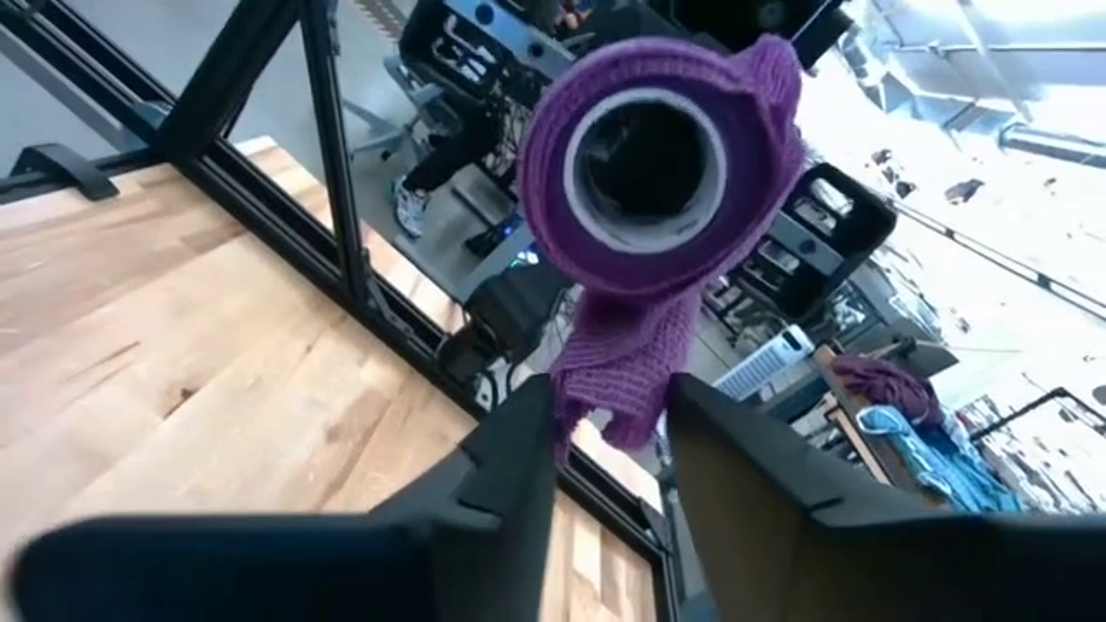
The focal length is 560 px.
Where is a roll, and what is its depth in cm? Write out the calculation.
Location: (643, 253)
Opposite edges: (659, 38), (664, 394)
Apparent size = sqrt((664 - 659)^2 + (394 - 38)^2) = 356 px
True size: about 6.3 cm
Depth = focal length * true size / apparent size = 560 * 6.3 / 356 = 9.9 cm
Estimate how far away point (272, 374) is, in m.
0.47
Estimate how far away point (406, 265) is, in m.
0.76
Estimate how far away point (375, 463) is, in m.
0.49
